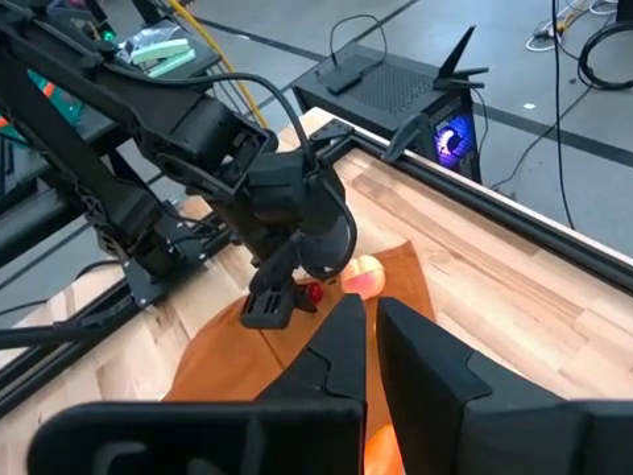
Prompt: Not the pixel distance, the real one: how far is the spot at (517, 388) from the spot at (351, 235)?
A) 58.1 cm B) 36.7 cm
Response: B) 36.7 cm

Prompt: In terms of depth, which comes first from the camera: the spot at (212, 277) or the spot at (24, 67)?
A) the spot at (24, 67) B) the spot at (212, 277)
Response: A) the spot at (24, 67)

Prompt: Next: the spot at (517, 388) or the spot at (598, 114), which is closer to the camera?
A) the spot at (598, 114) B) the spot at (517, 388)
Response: B) the spot at (517, 388)

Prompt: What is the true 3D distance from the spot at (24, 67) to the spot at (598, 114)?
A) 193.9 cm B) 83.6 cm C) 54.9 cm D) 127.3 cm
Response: A) 193.9 cm

